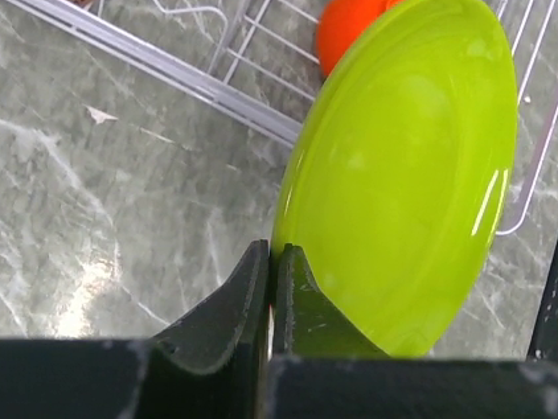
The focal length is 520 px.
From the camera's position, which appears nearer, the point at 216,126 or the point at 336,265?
the point at 336,265

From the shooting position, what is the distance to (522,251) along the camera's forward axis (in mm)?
470

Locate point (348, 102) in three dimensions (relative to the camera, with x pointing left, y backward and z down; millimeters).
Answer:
(-22, -163, -34)

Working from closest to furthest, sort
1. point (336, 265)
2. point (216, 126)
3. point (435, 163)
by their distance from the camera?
1. point (336, 265)
2. point (435, 163)
3. point (216, 126)

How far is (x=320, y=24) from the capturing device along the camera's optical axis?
403 millimetres

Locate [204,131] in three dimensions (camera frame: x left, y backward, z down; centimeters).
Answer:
(5.8, -40.7, -6.1)

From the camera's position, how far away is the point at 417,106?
0.193 meters

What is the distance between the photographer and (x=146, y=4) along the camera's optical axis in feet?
1.321

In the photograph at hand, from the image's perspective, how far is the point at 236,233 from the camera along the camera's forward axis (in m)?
0.407

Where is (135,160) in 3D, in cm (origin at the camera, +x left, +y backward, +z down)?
(10.7, -39.2, -3.7)

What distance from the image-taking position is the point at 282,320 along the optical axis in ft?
0.302

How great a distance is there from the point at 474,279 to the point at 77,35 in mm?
327

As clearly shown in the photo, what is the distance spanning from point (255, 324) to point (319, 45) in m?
0.348

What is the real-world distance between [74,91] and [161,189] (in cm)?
9.6

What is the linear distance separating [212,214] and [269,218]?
45 mm

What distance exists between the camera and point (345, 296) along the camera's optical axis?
0.192 metres

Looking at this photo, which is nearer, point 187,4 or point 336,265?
point 336,265

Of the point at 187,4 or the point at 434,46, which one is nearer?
the point at 434,46

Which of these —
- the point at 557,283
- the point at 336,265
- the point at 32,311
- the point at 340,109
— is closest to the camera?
the point at 340,109

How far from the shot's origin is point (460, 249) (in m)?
0.233

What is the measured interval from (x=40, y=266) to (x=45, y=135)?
3.69 inches

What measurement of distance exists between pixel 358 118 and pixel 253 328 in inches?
4.15

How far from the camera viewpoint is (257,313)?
0.094 metres
